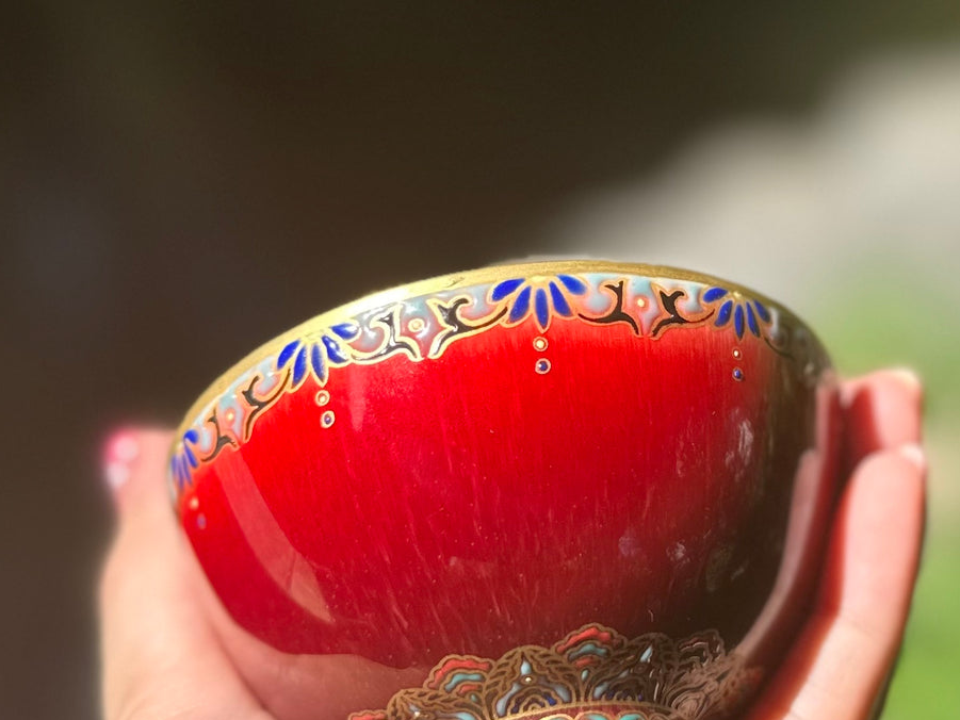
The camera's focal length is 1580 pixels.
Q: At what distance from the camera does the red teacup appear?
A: 0.213 m.
